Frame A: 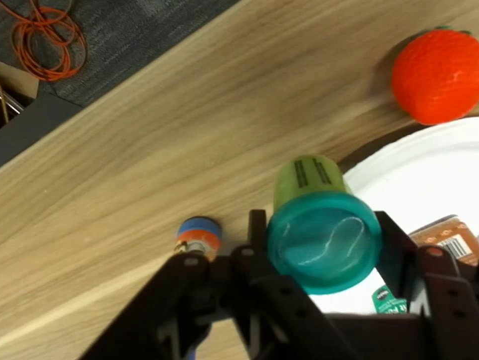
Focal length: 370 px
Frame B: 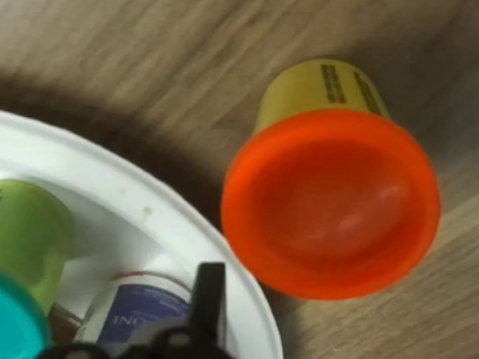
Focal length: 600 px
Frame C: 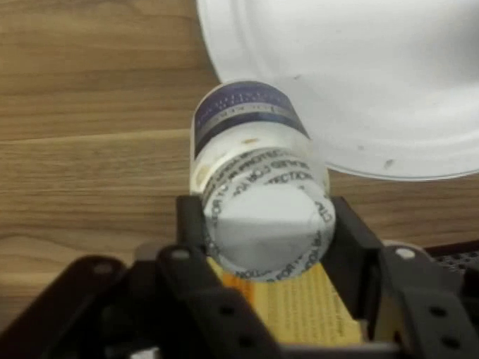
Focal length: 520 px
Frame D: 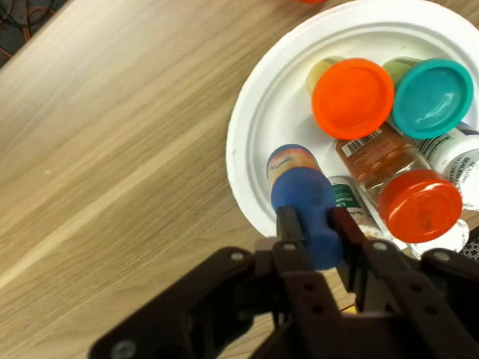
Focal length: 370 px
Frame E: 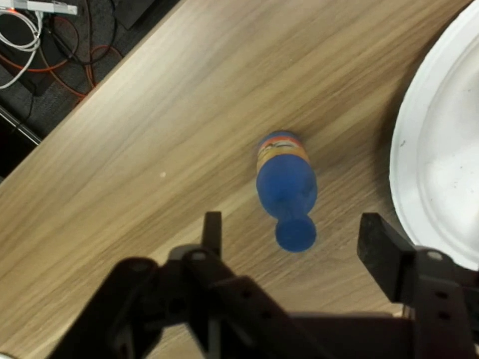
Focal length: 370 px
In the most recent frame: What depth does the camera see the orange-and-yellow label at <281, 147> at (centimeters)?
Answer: 21.2 cm
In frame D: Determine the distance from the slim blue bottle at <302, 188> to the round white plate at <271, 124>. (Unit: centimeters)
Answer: 12.4 cm
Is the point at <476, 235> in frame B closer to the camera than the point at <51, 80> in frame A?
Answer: yes
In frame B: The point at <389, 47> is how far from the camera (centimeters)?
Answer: 17.4 cm
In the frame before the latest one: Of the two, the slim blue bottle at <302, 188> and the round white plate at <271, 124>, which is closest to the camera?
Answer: the slim blue bottle
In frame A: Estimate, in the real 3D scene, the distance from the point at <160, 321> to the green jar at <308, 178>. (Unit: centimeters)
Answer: 9.5 cm
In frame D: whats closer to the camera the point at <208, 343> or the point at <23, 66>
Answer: the point at <208, 343>
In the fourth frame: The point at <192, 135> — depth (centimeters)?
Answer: 29.9 cm
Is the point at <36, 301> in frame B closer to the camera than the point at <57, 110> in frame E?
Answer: yes
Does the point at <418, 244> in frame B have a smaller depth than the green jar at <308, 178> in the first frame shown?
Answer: yes
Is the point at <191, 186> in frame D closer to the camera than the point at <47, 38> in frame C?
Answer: no
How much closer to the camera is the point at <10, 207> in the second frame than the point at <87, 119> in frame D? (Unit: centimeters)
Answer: 10.1 cm
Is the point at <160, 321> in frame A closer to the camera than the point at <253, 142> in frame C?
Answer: yes
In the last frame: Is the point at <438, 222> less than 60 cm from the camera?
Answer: yes
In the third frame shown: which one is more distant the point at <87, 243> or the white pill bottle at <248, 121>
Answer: the point at <87, 243>
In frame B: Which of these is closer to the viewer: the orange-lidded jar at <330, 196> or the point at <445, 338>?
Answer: the orange-lidded jar at <330, 196>
